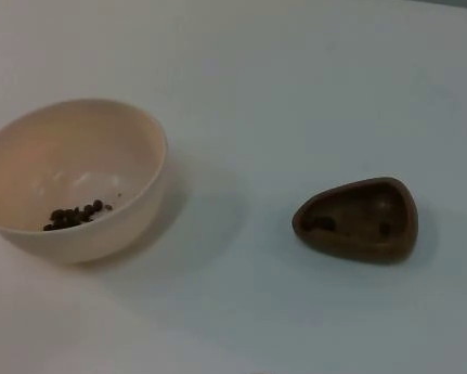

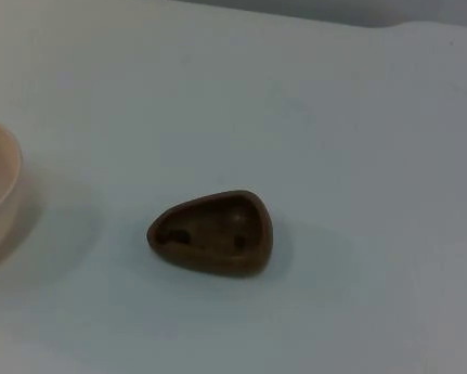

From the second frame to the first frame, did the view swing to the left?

yes

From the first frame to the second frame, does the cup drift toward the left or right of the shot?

left

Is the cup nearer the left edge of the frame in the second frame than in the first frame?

yes

